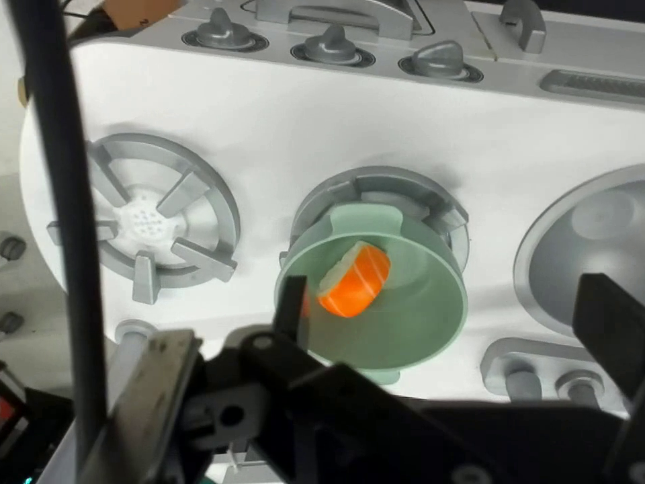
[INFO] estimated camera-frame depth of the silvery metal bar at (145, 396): 96 millimetres
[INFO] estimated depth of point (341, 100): 306 millimetres
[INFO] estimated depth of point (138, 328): 451 millimetres
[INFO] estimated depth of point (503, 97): 290 millimetres
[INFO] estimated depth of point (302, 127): 320 millimetres
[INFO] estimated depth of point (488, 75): 328 millimetres
